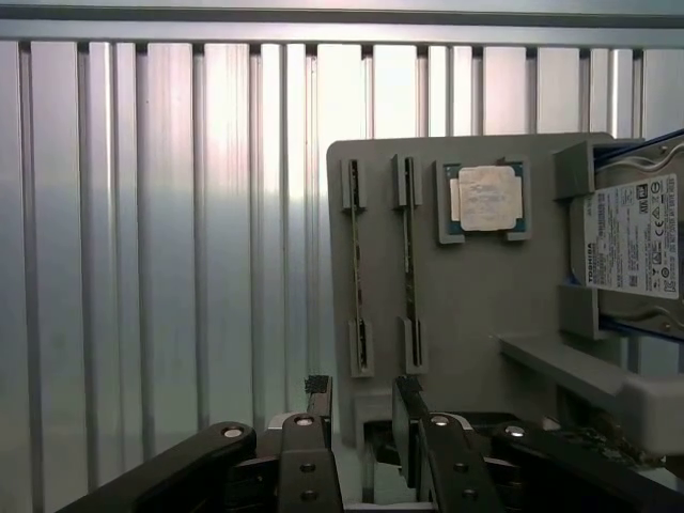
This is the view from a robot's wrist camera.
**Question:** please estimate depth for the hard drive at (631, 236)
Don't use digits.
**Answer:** Twenty-three centimetres

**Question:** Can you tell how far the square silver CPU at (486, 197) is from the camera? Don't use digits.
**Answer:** Twenty-eight centimetres

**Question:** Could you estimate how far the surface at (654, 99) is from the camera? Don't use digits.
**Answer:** Thirty-one centimetres

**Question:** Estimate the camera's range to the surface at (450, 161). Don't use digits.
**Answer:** Twenty-nine centimetres

